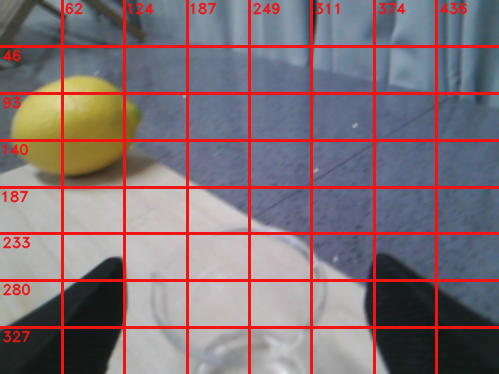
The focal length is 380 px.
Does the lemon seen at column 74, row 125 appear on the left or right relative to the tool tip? left
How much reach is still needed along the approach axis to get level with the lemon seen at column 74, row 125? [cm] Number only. 14.3
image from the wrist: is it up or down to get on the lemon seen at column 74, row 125 up
